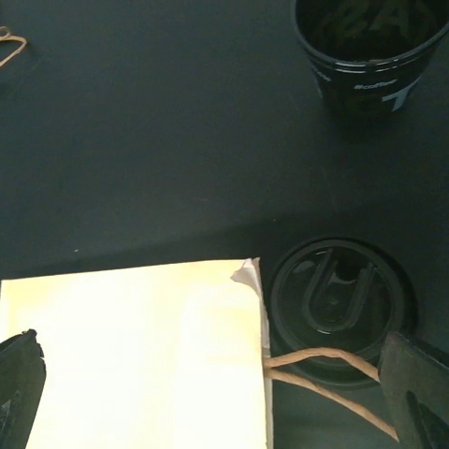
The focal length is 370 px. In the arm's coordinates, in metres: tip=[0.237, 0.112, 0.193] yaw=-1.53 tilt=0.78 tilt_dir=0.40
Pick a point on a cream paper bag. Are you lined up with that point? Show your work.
Cream paper bag: pixel (155, 350)
Going straight down, the gripper lands at: (282, 337)
Gap right in the picture ≈ -0.086 m
Gap up in the picture ≈ -0.008 m
Picture right, in the arm's axes = (cos(yaw), sin(yaw)) = (cos(-1.53), sin(-1.53)) = (0.041, -0.999)
Picture up, in the arm's axes = (-sin(yaw), cos(yaw)) = (0.999, 0.041)
Move = gap right × picture right + gap up × picture up = -0.086 × (0.041, -0.999) + (-0.008) × (0.999, 0.041) = (-0.012, 0.086) m
Target = tip + move = (0.237, 0.112) + (-0.012, 0.086) = (0.225, 0.198) m
Length of the move = √((-0.012)² + 0.086²) = 0.087 m
Lined up (within 0.02 m)? 0.087 ≥ 0.02, so no
